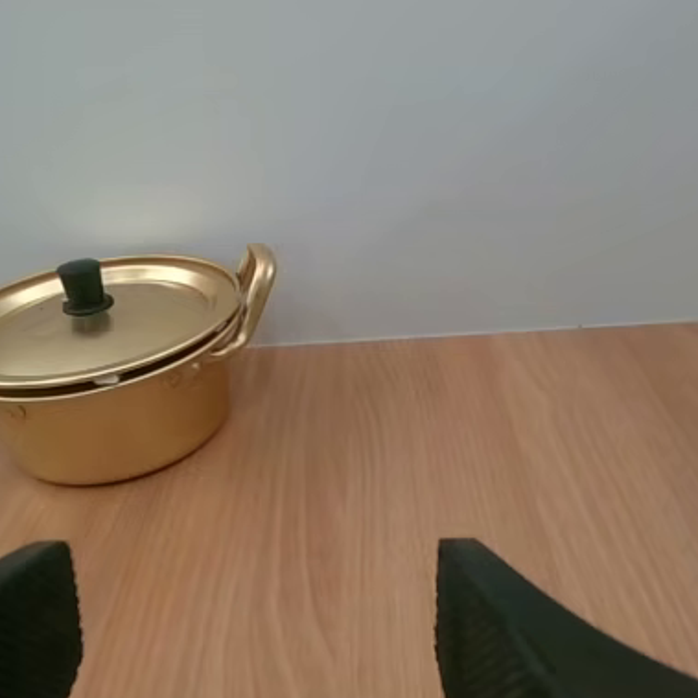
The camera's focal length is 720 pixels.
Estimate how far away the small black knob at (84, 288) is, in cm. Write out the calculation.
True size ≈ 2.8 cm
Opposite edges: (79, 261), (90, 313)
Apparent size = √((90 − 79)² + (313 − 261)²) = 53 px
Depth = focal length × true size / apparent size = 720 × 2.8 / 53 = 38.0 cm
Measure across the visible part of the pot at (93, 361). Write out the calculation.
True size ≈ 11.8 cm
Opposite edges: (72, 262), (91, 483)
Apparent size = √((91 − 72)² + (483 − 262)²) = 222 px
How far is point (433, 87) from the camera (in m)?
0.41
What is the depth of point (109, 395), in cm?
34.2
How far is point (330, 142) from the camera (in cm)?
43.5
